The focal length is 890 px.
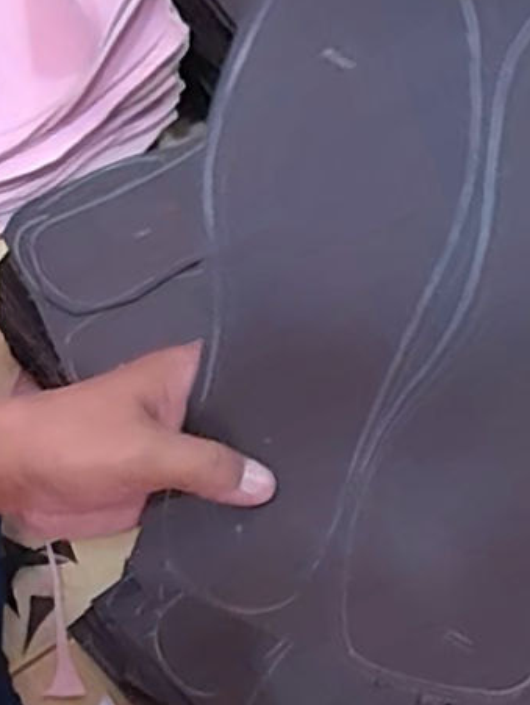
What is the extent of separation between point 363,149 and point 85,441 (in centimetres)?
15.5

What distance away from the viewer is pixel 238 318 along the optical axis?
0.36m

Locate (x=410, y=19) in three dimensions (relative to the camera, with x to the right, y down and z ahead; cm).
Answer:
(5.2, -12.2, 36.4)

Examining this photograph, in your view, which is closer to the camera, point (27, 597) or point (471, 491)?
point (471, 491)

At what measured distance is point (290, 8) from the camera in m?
0.37

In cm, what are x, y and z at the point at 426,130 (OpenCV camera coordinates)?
(5.8, -8.1, 35.9)

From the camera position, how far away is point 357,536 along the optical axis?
0.37m

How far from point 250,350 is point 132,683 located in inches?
11.69

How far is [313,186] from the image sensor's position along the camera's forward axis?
363 mm

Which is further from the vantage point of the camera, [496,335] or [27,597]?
[27,597]

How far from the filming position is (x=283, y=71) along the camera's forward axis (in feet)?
1.21

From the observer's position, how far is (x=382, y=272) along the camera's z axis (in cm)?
35.5

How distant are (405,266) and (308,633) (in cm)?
33.3

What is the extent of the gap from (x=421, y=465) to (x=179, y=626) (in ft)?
0.93

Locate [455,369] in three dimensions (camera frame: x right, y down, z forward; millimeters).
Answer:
(72, 8, 357)

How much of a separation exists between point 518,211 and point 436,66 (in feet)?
0.20

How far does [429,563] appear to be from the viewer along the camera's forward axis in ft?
1.19

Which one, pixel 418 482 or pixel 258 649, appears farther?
pixel 258 649

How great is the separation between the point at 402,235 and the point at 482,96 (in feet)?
0.19

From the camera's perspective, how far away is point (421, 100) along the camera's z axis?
1.183 ft

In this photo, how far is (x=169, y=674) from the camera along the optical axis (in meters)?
0.56
